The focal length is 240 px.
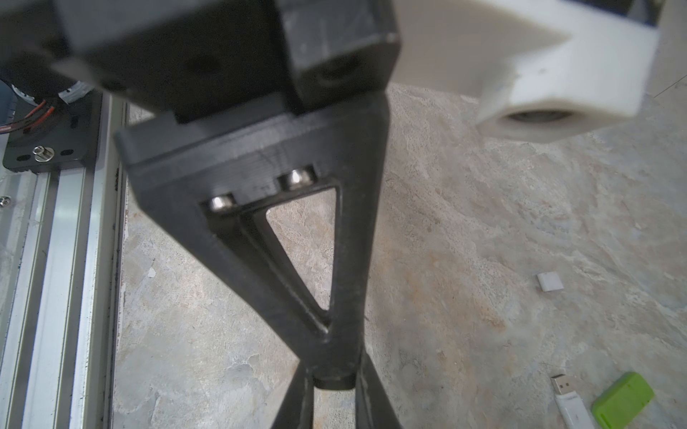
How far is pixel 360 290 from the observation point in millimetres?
73

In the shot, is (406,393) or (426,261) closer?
(406,393)

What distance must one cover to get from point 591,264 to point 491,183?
0.406 ft

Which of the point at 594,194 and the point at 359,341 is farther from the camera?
the point at 594,194

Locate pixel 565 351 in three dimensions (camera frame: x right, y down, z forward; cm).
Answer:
(21.1, 10.6, 21.9)

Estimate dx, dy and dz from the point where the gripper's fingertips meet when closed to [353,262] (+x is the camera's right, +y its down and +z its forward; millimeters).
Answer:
(5, -41, -26)

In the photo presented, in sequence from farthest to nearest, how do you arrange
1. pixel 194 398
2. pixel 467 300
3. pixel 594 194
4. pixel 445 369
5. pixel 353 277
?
pixel 594 194 → pixel 467 300 → pixel 445 369 → pixel 194 398 → pixel 353 277

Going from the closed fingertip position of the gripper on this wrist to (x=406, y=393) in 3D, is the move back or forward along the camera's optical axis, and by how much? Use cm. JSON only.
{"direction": "forward", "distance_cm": 10.3}

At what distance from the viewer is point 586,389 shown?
20.9 centimetres

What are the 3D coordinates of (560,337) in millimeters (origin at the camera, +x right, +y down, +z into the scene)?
(211, 95, 223)

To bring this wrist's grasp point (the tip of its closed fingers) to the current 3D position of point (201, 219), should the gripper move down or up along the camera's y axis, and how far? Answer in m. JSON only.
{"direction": "up", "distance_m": 0.052}

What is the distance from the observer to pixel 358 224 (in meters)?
0.065

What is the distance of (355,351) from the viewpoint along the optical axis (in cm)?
8.0

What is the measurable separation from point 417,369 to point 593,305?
0.191 meters

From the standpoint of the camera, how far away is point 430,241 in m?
0.249

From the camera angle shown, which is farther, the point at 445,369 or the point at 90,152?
the point at 90,152

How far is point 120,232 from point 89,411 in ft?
0.441

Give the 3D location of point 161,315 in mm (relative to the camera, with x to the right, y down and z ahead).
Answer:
(-146, 70, 204)

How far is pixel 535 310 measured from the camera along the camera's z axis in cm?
23.1

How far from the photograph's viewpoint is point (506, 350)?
0.216 m

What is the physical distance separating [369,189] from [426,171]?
0.247m

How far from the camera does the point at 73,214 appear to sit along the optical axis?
0.747 ft

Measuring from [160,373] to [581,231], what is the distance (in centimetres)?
43.0

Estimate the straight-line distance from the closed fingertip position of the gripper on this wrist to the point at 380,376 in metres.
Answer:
0.130

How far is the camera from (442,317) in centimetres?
22.2

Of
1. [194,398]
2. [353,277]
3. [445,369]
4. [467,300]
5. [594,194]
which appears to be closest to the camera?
[353,277]

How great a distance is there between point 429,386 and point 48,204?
1.247 ft
